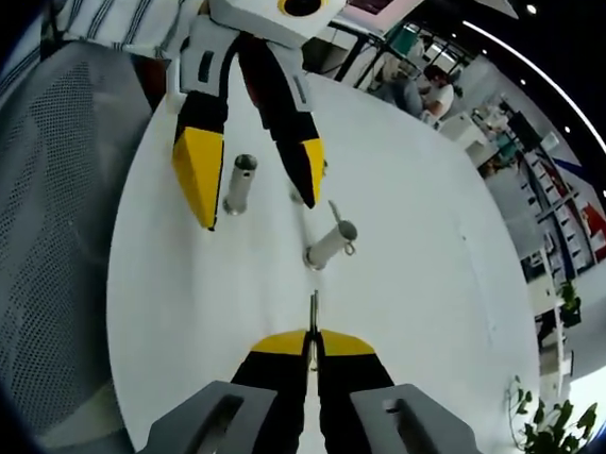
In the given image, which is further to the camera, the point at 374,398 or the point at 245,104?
the point at 245,104

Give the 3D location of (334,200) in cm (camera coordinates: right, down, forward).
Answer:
(4.0, -3.4, 28.6)

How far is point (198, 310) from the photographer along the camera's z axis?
0.162m

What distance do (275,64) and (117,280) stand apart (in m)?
0.213

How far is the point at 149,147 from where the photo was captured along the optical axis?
0.213 meters

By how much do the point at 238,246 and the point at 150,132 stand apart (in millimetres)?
197

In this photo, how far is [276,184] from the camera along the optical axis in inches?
10.26

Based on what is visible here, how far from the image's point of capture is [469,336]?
273 millimetres

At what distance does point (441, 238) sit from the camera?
14.04 inches

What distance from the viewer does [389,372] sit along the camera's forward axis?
0.196 metres

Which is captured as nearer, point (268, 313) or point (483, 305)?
point (268, 313)

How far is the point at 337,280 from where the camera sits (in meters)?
0.230

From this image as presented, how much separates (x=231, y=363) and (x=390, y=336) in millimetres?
172

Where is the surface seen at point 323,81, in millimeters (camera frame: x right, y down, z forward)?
(51, -379, 496)

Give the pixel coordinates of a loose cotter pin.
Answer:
(315, 310)

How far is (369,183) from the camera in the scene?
0.337 m

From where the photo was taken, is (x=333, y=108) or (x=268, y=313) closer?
(x=268, y=313)

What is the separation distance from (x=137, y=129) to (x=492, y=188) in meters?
1.258
